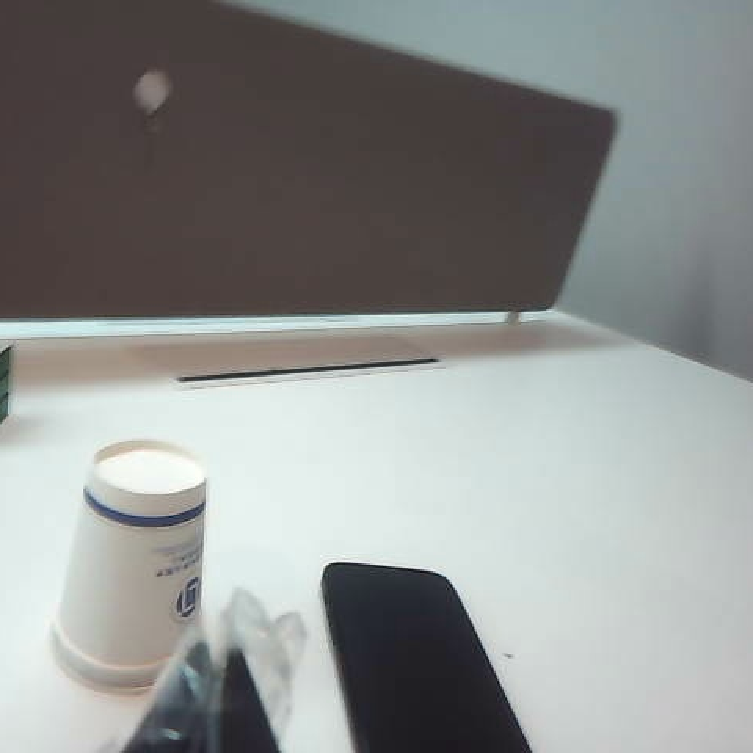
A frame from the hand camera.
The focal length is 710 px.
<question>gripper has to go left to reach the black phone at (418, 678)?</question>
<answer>No</answer>
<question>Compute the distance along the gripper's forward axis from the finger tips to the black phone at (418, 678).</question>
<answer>About 17.1 centimeters.</answer>
